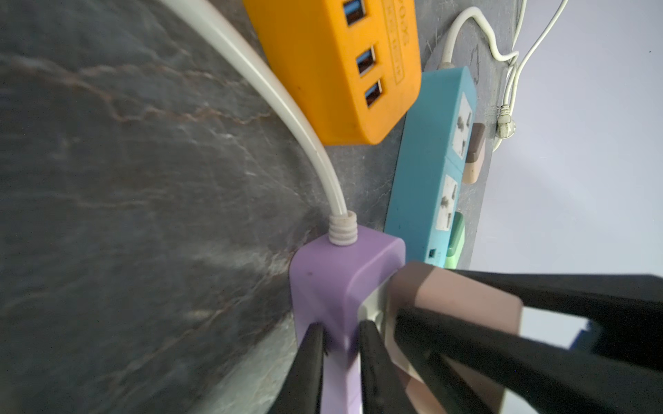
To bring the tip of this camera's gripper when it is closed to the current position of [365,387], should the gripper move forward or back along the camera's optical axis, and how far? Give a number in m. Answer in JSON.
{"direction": "back", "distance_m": 0.028}

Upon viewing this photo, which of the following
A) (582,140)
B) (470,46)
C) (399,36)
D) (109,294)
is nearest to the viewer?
(109,294)

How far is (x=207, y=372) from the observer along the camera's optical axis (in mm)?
80

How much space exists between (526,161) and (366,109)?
0.530 metres

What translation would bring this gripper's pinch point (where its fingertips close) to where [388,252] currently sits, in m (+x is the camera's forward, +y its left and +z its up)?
(0.007, -0.024, 0.031)

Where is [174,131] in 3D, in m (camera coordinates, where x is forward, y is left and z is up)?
(0.062, 0.043, 0.018)

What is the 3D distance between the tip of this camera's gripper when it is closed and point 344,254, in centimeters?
3.2

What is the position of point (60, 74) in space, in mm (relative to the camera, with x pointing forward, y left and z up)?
(47, 55, 24)

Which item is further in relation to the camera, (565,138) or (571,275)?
(565,138)

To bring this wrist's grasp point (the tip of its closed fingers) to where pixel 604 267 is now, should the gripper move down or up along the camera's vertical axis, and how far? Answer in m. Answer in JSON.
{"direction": "down", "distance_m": 0.054}

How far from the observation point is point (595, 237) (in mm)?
411

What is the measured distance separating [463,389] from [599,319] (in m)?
0.053

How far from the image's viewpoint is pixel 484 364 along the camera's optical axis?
0.221 ft

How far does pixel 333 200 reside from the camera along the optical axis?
0.099 m

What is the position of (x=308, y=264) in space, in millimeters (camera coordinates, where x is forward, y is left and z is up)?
(96, 11, -24)

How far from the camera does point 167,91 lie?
0.197 feet

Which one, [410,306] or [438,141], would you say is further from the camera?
[438,141]

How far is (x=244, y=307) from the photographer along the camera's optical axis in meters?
0.088

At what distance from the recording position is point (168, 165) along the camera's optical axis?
0.063 metres

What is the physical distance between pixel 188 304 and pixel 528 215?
22.40 inches

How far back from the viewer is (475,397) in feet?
0.258

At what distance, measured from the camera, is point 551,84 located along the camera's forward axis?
44.4 centimetres

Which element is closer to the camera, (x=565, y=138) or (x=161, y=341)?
(x=161, y=341)

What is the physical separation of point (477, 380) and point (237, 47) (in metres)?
0.123

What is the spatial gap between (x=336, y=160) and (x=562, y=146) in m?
0.536

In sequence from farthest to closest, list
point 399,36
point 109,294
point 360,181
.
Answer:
1. point 360,181
2. point 399,36
3. point 109,294

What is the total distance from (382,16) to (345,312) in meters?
0.092
